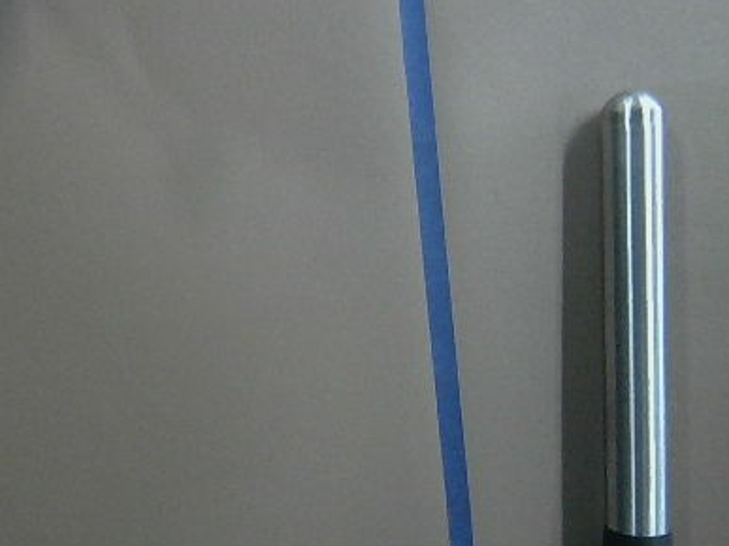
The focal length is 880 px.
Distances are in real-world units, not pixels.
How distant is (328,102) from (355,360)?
106mm

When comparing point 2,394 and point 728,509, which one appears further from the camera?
point 728,509

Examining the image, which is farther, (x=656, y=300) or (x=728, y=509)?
(x=728, y=509)

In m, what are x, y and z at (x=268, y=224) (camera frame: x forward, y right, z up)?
(0.355, -0.039, 0.020)

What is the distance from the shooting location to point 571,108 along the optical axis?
1.178 feet

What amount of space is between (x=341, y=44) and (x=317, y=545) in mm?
207

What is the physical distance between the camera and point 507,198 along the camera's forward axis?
0.361 m

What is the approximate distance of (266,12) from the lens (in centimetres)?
34.6

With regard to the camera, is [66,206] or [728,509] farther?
[728,509]

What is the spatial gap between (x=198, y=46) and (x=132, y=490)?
0.610 ft

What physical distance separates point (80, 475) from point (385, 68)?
21.0 centimetres

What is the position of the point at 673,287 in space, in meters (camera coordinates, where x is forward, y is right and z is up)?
(0.370, 0.125, -0.006)

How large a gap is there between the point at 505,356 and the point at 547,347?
17mm

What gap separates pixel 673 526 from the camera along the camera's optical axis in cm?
38.0

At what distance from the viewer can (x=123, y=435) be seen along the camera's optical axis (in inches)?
14.16

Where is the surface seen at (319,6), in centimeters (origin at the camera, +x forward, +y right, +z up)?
(34.7, -1.8, 10.6)

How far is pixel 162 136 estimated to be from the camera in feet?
1.142

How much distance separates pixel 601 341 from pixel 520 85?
0.360 feet

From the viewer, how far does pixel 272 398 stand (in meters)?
0.362

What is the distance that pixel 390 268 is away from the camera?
1.182 feet

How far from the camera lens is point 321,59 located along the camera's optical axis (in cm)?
35.0
